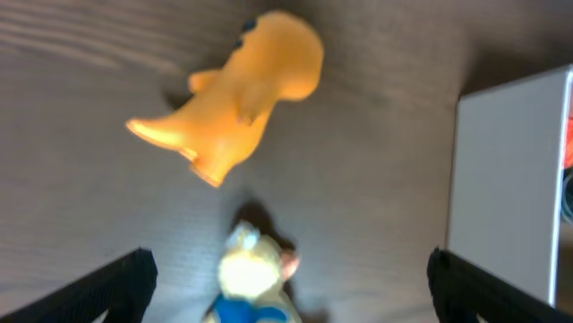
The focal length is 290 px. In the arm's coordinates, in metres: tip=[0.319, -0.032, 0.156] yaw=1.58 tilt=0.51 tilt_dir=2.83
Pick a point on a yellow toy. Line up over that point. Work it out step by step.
Yellow toy: pixel (269, 73)
Where the gripper would land: (255, 204)
Offset right in the image ≈ 0.005 m
Offset up in the image ≈ 0.097 m
Image right, in the arm's axes = (cos(yaw), sin(yaw)) = (cos(1.58), sin(1.58)) = (-0.009, 1.000)
Image up, in the arm's axes = (-sin(yaw), cos(yaw)) = (-1.000, -0.009)
Move = offset right · image right + offset up · image up = 0.005 · (-0.009, 1.000) + 0.097 · (-1.000, -0.009) = (-0.097, 0.004) m
Goal = tip + move = (0.319, -0.032) + (-0.097, 0.004) = (0.222, -0.028) m
Distance to move = √((-0.097)² + 0.004²) = 0.097 m
Lined up before moving (within 0.02 m)? 0.097 ≥ 0.02, so no
